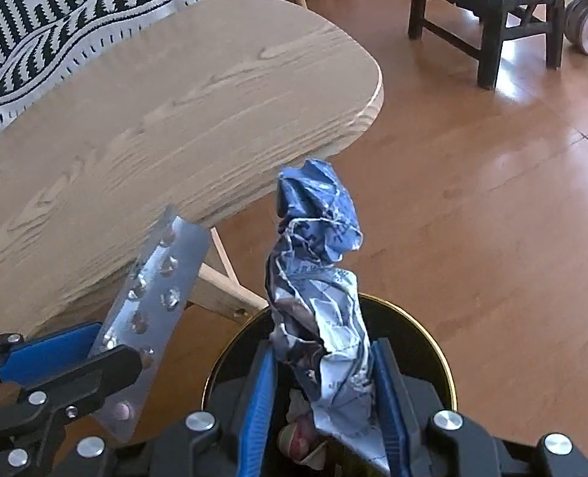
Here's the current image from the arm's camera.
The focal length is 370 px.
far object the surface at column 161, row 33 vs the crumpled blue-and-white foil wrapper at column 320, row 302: The surface at column 161, row 33.
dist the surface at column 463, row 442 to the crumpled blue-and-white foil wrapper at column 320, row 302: 7 centimetres.
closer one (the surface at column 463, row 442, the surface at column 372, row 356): The surface at column 463, row 442.
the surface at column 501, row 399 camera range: 48 centimetres.
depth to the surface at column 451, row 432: 7 centimetres.
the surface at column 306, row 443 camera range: 46 centimetres.
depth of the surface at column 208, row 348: 66 centimetres.
